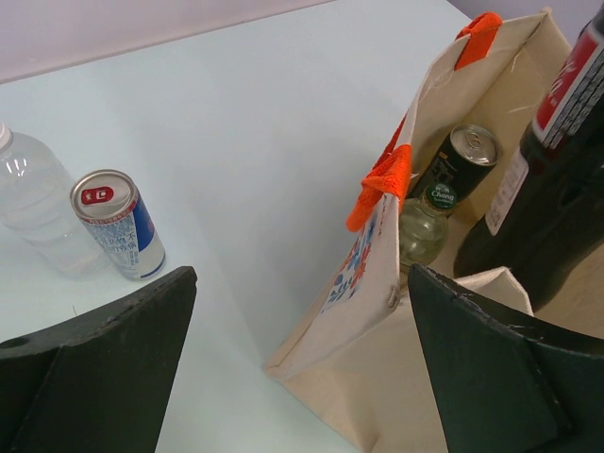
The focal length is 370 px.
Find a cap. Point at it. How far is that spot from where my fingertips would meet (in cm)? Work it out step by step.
Where the fingertips would meet: at (300, 273), depth ≈ 14.9 cm
Cap: at (441, 195), depth ≈ 30.2 cm
Ahead = object depth - fingertip depth = 30.2 - 14.9 = 15.3 cm
Right of the fingertips ≈ 11.4 cm
Down from the fingertips ≈ -4.5 cm
Straight-line distance = √(ahead² + right² + down²) = √(15.3² + 11.4² + (-4.5)²) = 19.6 cm
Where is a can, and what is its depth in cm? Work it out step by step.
Location: (108, 203)
Edges: (96, 240), (145, 207)
Span in the image = √((145 - 96)² + (240 - 207)²) = 59 px
True span ≈ 5.1 cm
Depth = focal length × true span / span in the image = 370 × 5.1 / 59 = 32.0 cm
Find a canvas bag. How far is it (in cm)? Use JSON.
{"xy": [500, 61], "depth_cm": 32.9}
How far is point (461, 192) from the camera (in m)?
0.395
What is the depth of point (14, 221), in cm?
29.3
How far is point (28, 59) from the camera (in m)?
0.546
